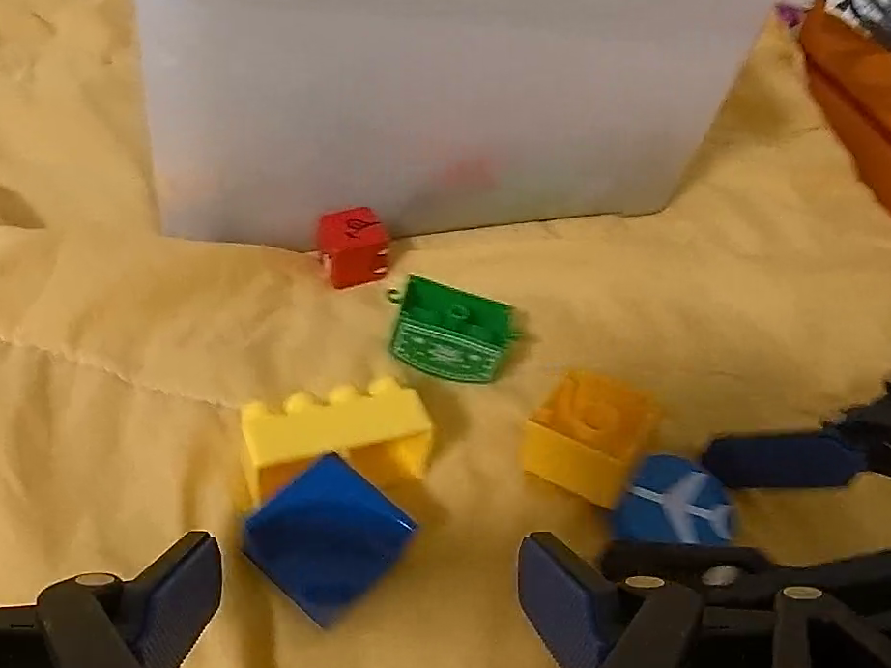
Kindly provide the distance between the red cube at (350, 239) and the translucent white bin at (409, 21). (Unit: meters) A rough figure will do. Roughly 0.08 m in a straight line.
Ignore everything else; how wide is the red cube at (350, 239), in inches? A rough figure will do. 1 in or so.
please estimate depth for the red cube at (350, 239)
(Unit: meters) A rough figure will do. I'd estimate 0.25 m.
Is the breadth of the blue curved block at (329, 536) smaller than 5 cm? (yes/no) yes
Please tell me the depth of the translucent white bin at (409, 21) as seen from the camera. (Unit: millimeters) Somewhere near 200 mm.
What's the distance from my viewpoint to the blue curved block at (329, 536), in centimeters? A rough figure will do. The camera is 18 cm from the blue curved block at (329, 536).
